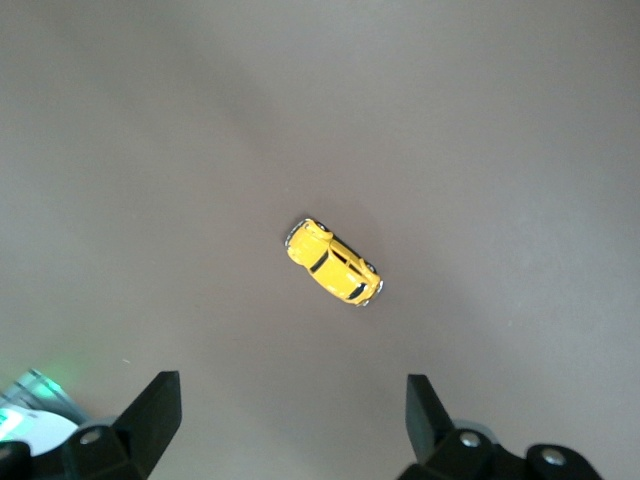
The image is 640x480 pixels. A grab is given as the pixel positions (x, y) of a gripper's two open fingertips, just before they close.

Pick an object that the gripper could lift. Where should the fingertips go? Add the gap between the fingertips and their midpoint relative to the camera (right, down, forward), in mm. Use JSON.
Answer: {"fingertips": [[313, 281], [350, 237]], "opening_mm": 65, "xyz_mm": [10, 20, 412]}

